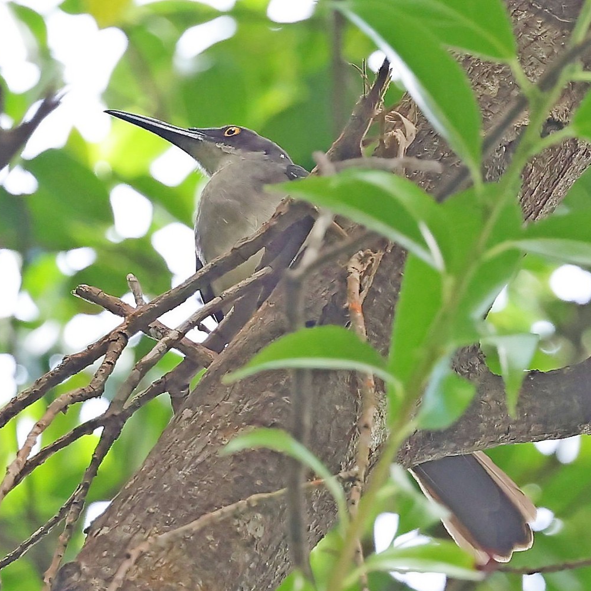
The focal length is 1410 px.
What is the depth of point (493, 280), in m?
0.534
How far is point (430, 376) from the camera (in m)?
0.529
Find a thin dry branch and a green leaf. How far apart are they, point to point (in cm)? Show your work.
Thin dry branch: pixel (366, 434), depth ≈ 56.8 cm
Green leaf: pixel (378, 205), depth ≈ 53.1 cm
Gap in the image plane ≈ 8.9 cm
Depth gap = 56.8 - 53.1 = 3.7 cm
Straight-line distance = sqrt(gap in the image plane^2 + depth gap^2) = sqrt(8.9^2 + 3.7^2) = 9.6 cm
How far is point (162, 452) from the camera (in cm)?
67.5
